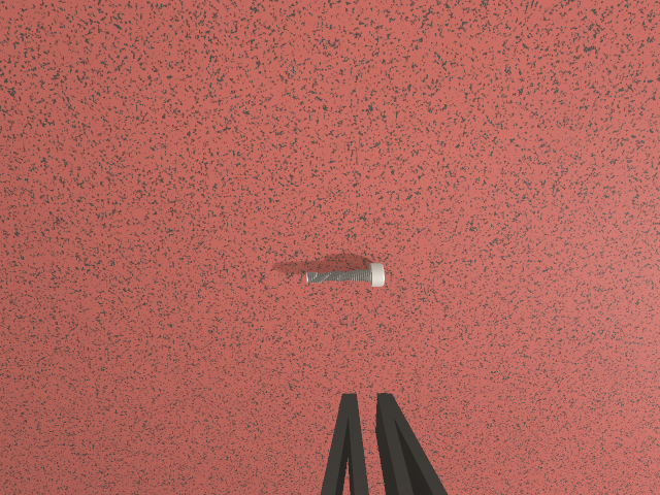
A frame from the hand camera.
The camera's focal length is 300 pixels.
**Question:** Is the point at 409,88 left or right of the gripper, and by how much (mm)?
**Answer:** Right: 35 millimetres.

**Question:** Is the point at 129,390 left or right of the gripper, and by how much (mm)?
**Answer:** Left: 162 millimetres.

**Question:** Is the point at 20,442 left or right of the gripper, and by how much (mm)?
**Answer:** Left: 260 millimetres.

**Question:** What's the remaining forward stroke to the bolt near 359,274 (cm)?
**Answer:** Approximately 11.2 centimetres.

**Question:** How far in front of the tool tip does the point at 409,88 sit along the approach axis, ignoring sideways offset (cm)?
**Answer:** Approximately 11.9 centimetres.

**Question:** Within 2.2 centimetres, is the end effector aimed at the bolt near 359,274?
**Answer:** Yep.

